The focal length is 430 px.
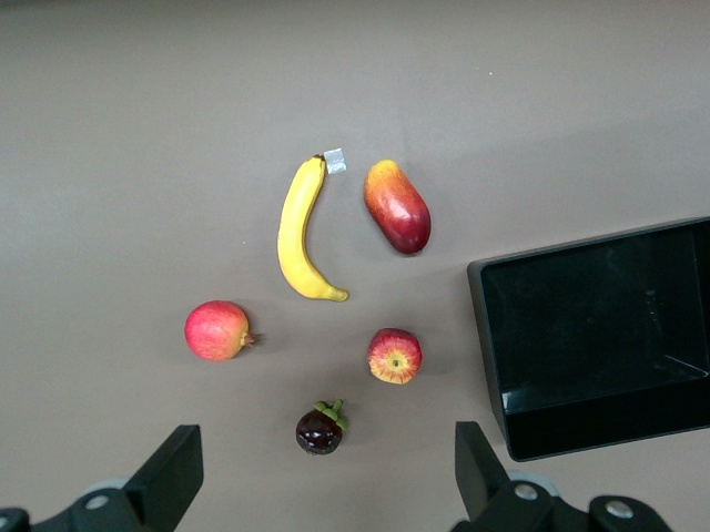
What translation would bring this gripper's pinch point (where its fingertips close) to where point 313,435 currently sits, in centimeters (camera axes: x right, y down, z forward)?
(-4.7, 14.8, 38.5)

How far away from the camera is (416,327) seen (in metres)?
0.58

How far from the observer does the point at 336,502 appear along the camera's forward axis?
61.5 cm

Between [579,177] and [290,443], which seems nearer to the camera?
[579,177]

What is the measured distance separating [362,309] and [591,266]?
31.2cm

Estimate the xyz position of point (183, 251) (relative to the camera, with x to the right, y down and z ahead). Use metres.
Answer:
(-0.236, -0.027, 0.580)

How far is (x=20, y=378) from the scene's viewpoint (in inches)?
23.77

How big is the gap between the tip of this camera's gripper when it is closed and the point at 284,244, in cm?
39.6

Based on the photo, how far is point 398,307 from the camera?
22.93 inches

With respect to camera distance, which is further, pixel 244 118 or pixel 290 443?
pixel 290 443

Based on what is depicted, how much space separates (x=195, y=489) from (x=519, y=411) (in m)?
0.54

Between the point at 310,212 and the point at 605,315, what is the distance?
42.0cm

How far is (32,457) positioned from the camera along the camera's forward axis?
616mm

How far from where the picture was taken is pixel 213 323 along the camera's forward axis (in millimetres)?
528

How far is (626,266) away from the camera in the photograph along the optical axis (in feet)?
1.86

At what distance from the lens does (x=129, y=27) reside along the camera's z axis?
0.55 m

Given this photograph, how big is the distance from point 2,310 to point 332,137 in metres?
0.52

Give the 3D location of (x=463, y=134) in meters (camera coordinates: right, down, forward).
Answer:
(0.136, -0.177, 0.556)

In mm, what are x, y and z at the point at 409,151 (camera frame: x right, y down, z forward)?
(67, -156, 560)

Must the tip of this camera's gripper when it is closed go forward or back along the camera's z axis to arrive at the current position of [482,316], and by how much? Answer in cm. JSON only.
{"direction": "forward", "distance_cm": 35.6}

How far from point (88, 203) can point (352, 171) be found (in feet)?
1.18

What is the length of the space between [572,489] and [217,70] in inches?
29.53

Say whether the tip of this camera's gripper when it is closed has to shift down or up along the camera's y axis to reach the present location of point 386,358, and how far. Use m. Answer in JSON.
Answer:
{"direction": "down", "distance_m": 0.045}

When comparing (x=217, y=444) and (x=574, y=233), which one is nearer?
(x=574, y=233)

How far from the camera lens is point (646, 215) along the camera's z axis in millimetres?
562
